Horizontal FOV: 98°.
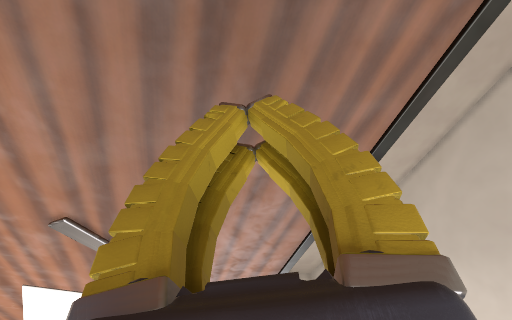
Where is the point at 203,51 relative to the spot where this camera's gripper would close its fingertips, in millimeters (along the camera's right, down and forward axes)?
(-41, -73, 42)

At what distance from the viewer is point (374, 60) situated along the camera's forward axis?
20.0 centimetres

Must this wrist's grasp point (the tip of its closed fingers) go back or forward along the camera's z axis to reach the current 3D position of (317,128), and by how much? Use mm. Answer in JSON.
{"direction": "back", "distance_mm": 46}

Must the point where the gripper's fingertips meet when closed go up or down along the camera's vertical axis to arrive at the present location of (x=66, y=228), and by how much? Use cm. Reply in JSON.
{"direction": "down", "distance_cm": 11.8}

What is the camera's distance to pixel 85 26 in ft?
0.563

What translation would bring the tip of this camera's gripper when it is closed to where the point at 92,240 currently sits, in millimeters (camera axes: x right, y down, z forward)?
(-254, 144, 207)

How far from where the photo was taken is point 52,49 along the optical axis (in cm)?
18.1

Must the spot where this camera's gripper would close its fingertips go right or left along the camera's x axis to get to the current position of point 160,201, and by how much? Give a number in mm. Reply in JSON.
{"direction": "left", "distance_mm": 32}

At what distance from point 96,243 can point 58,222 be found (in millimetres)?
65

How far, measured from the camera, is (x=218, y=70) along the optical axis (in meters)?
0.199

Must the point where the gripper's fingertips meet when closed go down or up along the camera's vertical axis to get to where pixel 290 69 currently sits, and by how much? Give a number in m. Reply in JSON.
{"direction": "up", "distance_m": 0.063}

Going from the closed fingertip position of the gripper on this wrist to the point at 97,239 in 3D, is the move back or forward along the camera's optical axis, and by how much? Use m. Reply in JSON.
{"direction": "forward", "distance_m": 0.207}

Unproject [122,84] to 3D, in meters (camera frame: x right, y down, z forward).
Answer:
(-0.120, -0.068, 0.202)

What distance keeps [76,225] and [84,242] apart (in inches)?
1.75

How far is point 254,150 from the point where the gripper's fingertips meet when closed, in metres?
0.012

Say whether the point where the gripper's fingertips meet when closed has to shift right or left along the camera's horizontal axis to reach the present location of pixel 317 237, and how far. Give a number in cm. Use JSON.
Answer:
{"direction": "right", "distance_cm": 3.0}

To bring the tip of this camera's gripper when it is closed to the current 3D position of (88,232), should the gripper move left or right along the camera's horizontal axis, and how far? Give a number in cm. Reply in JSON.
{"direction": "left", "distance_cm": 25.2}

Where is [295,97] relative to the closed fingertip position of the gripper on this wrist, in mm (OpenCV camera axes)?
(42, -43, 74)

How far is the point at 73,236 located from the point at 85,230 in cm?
2.4

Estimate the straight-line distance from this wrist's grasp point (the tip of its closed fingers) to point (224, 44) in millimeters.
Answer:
90
